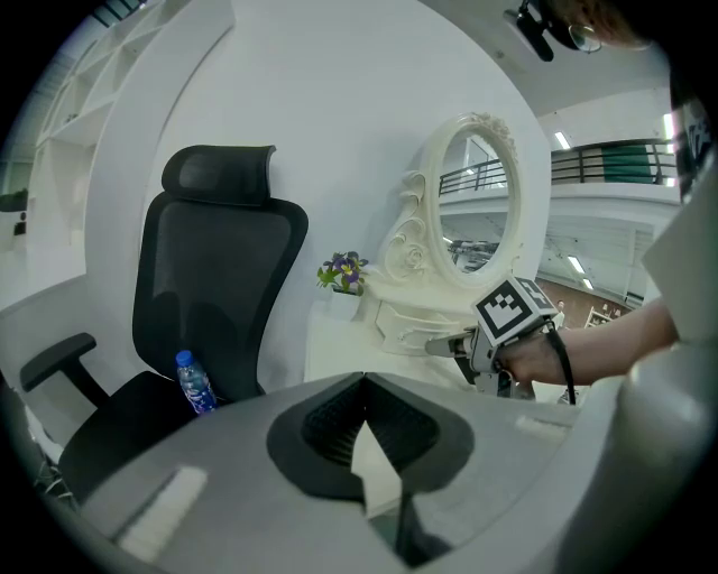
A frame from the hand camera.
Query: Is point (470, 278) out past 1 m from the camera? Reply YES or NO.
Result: NO.
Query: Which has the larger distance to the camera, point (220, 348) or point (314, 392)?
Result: Farther: point (220, 348)
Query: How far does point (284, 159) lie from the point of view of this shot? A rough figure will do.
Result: The depth is 0.40 m.
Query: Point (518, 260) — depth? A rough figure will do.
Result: Somewhere near 0.59 m.
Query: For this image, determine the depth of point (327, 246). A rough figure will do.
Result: That's 0.49 m.
